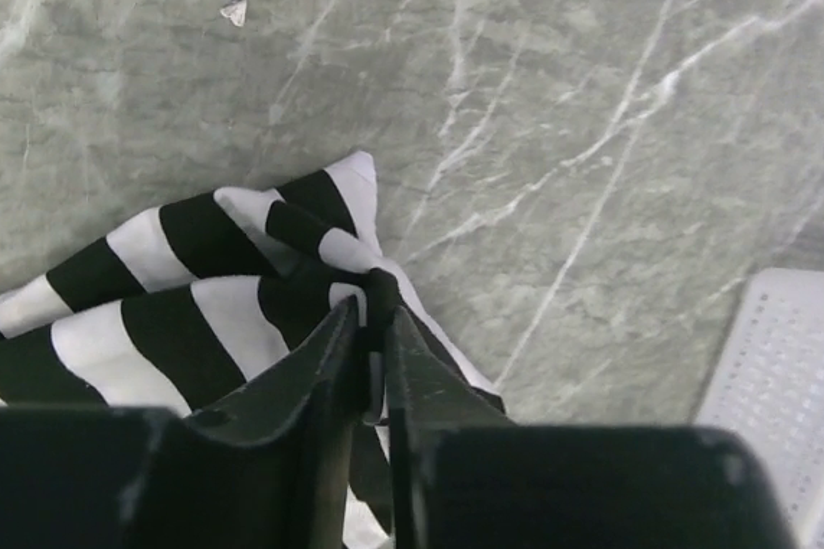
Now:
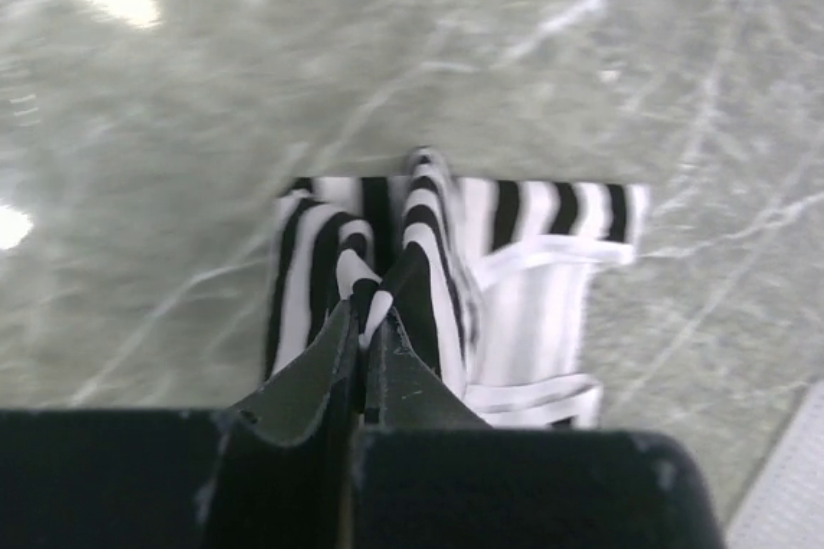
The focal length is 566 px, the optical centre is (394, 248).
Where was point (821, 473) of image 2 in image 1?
[771, 392]
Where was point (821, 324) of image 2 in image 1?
[748, 206]
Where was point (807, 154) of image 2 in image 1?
[665, 2]
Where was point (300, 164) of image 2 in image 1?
out of view
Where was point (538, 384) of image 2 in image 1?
hidden
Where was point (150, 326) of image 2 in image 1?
out of view
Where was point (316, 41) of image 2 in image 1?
out of view
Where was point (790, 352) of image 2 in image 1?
[712, 255]
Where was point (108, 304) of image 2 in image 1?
out of view
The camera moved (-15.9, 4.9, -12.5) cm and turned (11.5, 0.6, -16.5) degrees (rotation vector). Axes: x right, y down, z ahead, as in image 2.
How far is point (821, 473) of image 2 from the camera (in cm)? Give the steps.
In image 1: (771, 392)
Lens distortion: small
Without the rotation = (771, 392) rotated by (-11.5, -0.6, 16.5) degrees = (720, 632)
Shift in y = 632 - 473 = 159 px
Pixels from centre = 632 - 248 = 384 px
Depth = (focal length * move down - pixels from centre * move ahead) / shift = (566 * 4.9 - 384 * (-12.5)) / 159 = (2773.4 - (-4800)) / 159 = 7573.4 / 159 = 47.6 cm
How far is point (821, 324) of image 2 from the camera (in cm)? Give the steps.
In image 1: (748, 206)
Lens distortion: small
Without the rotation = (748, 206) rotated by (-11.5, -0.6, 16.5) degrees = (729, 422)
Shift in y = 422 - 324 = 98 px
Pixels from centre = 422 - 248 = 174 px
Depth = (focal length * move down - pixels from centre * move ahead) / shift = (566 * 4.9 - 174 * (-12.5)) / 98 = (2773.4 - (-2175)) / 98 = 4948.4 / 98 = 50.5 cm
